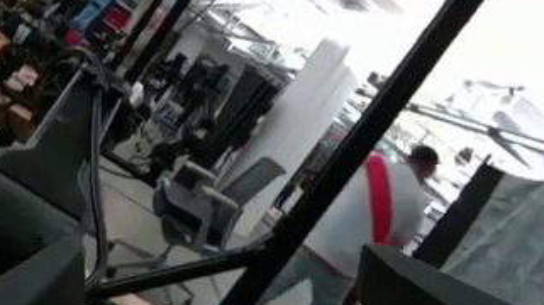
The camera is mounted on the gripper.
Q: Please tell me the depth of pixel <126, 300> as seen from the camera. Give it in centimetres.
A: ~89.5 cm
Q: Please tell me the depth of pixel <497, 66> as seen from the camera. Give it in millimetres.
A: ~4295 mm
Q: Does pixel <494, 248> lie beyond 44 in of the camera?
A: yep
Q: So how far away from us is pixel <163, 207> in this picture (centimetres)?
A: ~306.7 cm
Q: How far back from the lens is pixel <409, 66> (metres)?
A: ~0.789 m
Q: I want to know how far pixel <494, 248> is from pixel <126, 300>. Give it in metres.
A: ~1.997 m
